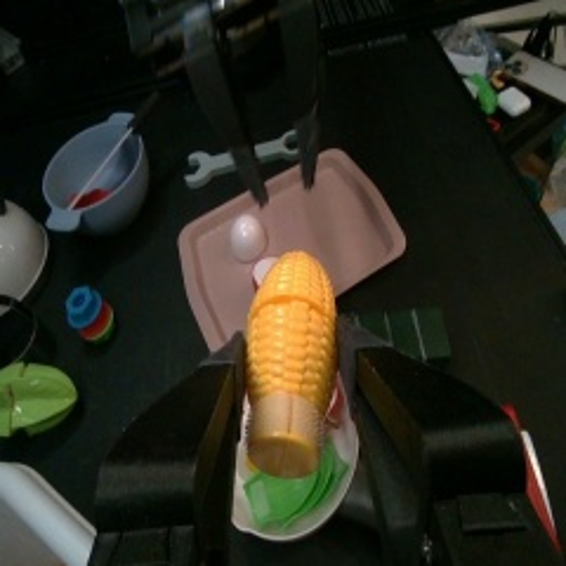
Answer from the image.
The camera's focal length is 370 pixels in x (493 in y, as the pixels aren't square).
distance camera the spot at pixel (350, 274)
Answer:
0.312 metres
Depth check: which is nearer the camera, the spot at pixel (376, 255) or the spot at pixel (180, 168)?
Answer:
the spot at pixel (376, 255)
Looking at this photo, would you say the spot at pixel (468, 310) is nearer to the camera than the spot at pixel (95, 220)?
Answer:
yep
